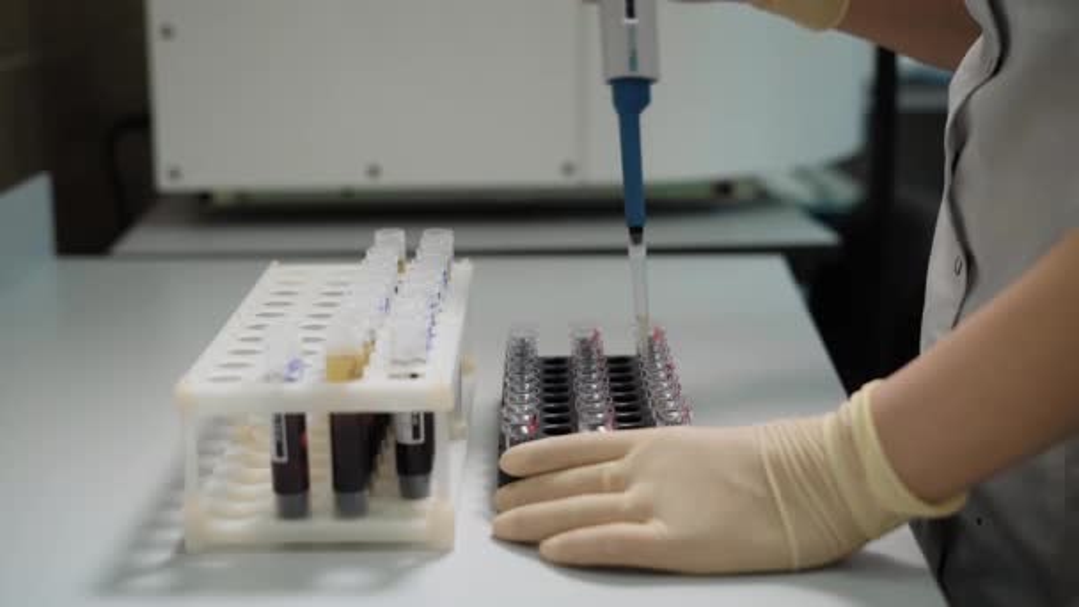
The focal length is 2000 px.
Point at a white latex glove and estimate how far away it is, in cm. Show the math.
Location: (710, 494)
Edges: (497, 504), (962, 497)
Size in pixels = √((962 − 497)² + (504 − 497)²) = 465 px
Real size ≈ 21.8 cm
Distance = focal length × real size ÷ size in pixels = 2000 × 21.8 ÷ 465 = 93.8 cm
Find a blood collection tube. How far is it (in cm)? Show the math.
Location: (350, 425)
Edges: (346, 315), (354, 515)
Size in pixels = √((354 − 346)² + (515 − 315)²) = 200 px
Real size ≈ 9.6 cm
Distance = focal length × real size ÷ size in pixels = 2000 × 9.6 ÷ 200 = 96.0 cm
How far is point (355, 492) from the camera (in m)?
0.962
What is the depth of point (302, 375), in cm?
94.7
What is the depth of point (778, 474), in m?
0.940
